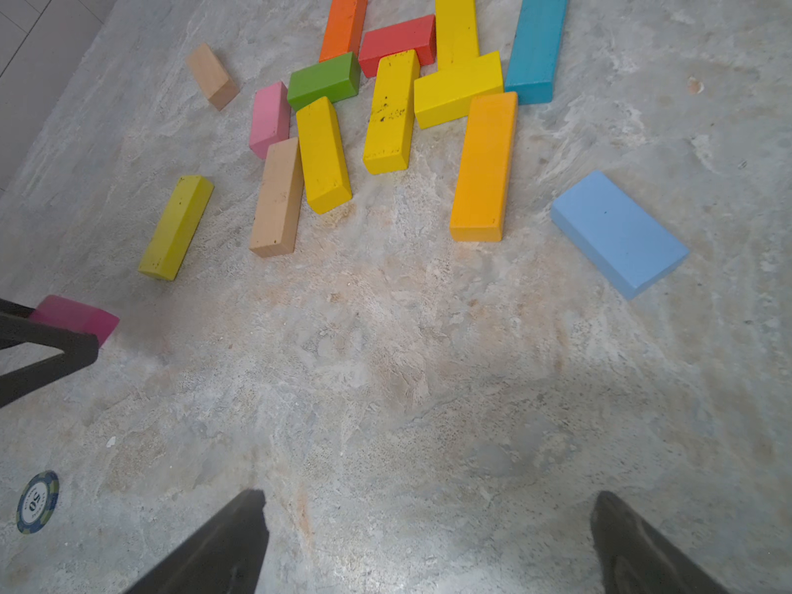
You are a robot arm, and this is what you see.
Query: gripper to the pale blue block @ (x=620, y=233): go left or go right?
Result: right
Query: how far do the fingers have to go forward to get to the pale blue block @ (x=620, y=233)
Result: 101 mm
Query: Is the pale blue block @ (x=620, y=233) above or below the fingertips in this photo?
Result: above
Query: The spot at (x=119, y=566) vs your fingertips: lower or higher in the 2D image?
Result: lower
